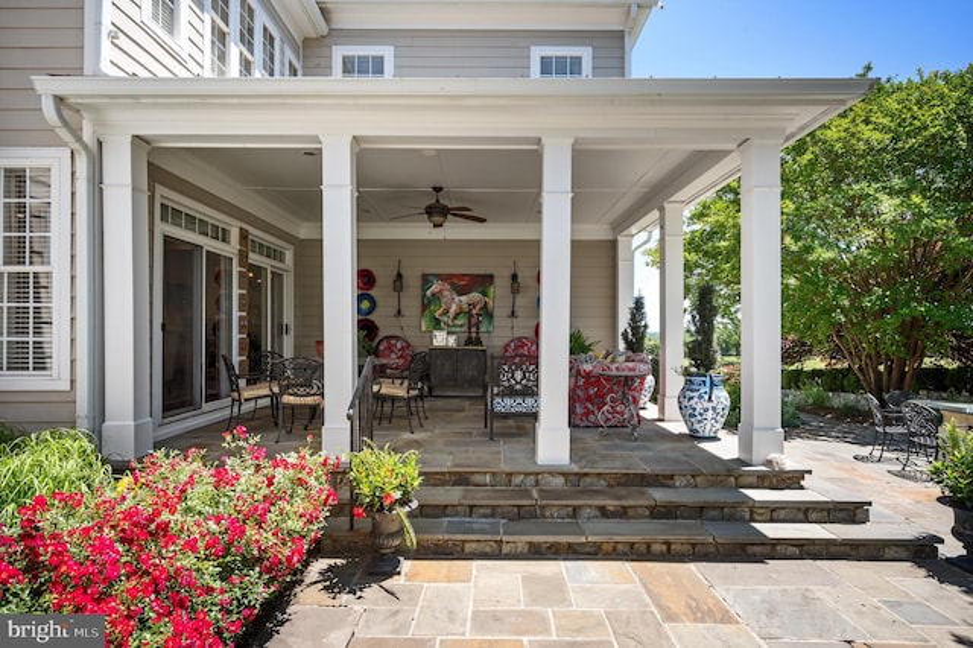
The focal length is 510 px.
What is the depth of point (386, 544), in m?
3.094
